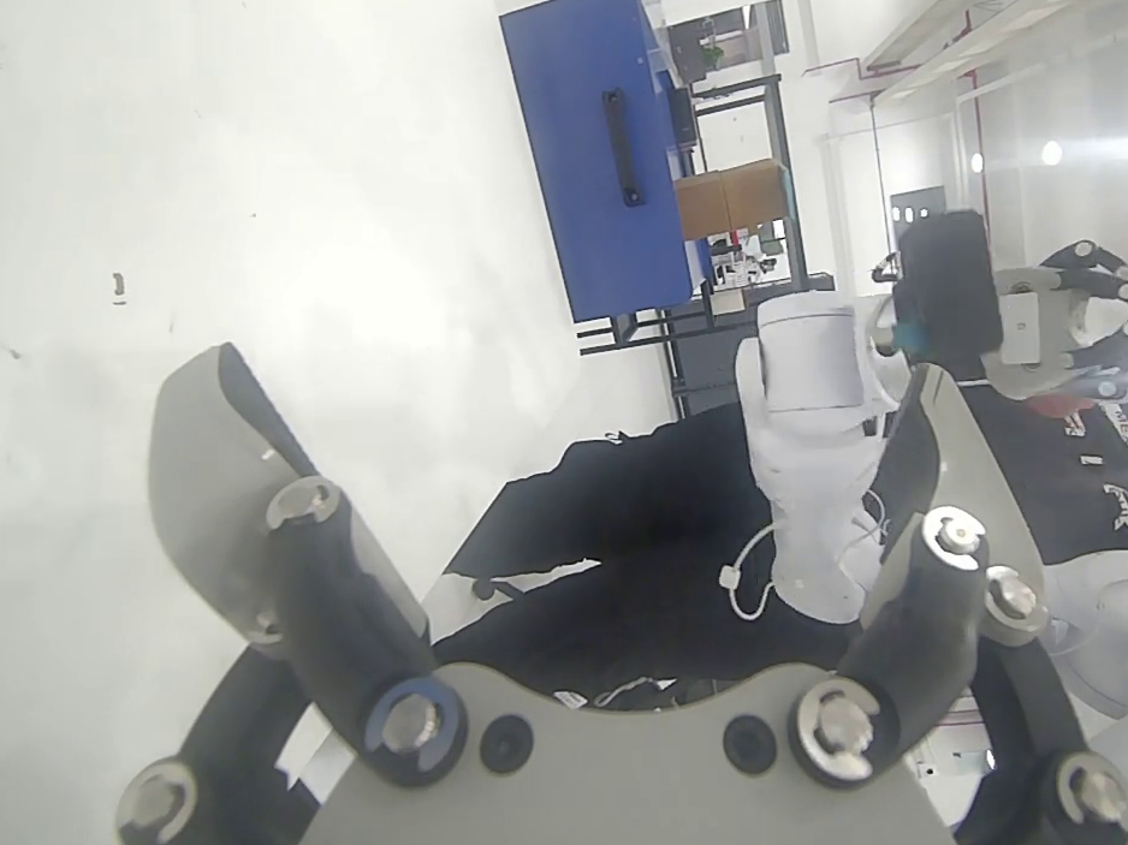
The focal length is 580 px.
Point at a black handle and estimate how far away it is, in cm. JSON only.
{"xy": [615, 114], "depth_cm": 68.4}
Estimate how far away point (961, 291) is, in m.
0.26
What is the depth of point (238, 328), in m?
0.24
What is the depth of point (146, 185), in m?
0.21
